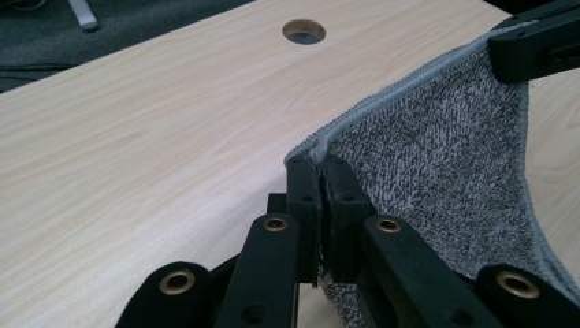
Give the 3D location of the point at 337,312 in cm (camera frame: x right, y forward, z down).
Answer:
(2.8, 17.6, 8.8)

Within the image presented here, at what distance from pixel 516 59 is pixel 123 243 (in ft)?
0.800

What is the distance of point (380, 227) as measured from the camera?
0.073 meters

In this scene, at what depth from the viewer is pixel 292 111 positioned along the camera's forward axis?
0.887 feet

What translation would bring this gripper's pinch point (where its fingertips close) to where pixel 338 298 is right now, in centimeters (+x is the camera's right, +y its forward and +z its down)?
(1.9, 6.0, 7.1)

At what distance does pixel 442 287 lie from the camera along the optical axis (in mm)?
54

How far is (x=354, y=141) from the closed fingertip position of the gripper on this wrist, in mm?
27

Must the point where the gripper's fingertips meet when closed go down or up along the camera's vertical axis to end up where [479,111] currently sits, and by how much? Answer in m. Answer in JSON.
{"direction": "up", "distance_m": 0.035}

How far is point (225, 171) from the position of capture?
232 mm

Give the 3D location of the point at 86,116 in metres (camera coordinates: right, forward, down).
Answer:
(-0.175, 0.254, -0.041)

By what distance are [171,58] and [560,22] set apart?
11.73 inches

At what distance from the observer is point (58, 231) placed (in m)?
0.199

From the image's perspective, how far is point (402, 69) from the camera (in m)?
0.313

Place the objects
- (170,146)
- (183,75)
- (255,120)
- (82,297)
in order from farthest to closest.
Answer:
1. (183,75)
2. (255,120)
3. (170,146)
4. (82,297)

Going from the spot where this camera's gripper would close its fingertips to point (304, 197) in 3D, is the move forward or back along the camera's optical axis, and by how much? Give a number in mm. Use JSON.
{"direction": "back", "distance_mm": 31}

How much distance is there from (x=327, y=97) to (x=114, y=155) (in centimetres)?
19.0

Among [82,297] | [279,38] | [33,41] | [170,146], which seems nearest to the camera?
[82,297]

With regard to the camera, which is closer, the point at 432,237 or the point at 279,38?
the point at 432,237

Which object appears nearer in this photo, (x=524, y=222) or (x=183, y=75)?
(x=524, y=222)

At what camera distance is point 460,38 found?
1.149ft

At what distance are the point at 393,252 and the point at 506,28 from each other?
133 mm

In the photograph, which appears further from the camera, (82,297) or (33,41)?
(33,41)

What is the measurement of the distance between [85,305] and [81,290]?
0.010 m

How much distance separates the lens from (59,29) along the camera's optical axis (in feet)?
4.200

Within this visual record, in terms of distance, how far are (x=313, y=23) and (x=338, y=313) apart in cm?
31.2

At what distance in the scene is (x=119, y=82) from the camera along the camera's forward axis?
27.9cm

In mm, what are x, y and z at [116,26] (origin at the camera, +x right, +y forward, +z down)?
(-777, 1321, -618)
